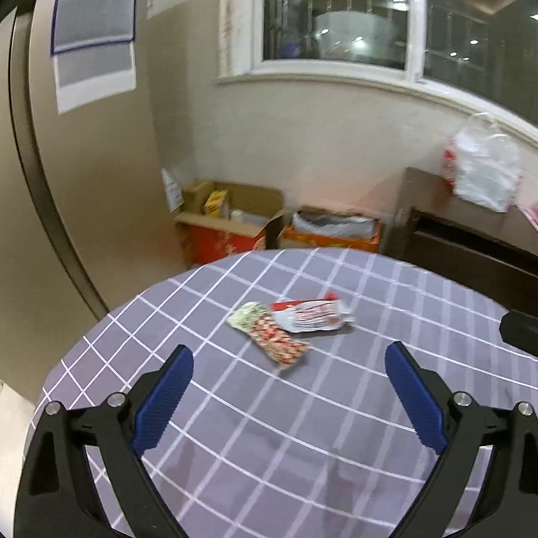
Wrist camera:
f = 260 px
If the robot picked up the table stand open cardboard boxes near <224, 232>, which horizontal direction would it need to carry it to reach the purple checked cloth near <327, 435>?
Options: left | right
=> right
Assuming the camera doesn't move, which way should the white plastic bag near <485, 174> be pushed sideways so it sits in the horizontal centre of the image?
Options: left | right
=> left
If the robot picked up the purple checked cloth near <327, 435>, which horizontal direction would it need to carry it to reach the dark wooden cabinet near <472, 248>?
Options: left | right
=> right
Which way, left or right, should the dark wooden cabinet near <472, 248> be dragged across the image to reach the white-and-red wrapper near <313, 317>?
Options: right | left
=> left
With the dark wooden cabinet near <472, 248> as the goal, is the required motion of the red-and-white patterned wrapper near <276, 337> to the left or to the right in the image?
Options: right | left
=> right
